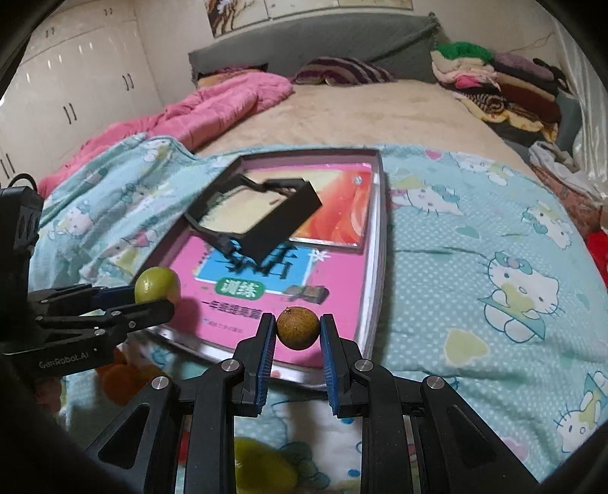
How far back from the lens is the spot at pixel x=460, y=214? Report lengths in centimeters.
approximately 21.6 cm

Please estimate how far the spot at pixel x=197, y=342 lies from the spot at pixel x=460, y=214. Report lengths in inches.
approximately 11.6 in

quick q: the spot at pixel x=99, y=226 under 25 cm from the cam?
nope

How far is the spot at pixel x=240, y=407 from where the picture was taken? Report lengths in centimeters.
approximately 6.1 cm

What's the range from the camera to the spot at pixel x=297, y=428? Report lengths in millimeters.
approximately 112 mm

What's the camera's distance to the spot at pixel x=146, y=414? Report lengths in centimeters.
approximately 4.8 cm

